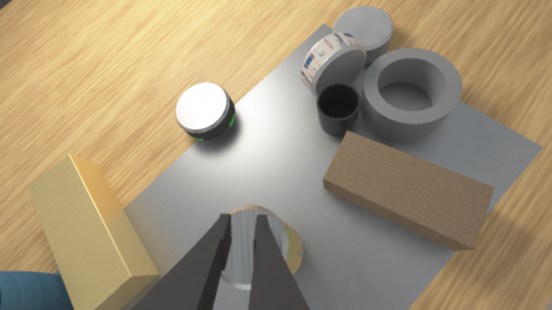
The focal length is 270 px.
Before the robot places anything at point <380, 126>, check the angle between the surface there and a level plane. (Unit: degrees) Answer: 90
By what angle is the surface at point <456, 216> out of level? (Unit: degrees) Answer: 0
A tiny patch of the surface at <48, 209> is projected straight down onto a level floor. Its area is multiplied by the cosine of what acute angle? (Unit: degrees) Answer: 0
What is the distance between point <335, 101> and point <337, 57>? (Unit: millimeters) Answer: 69
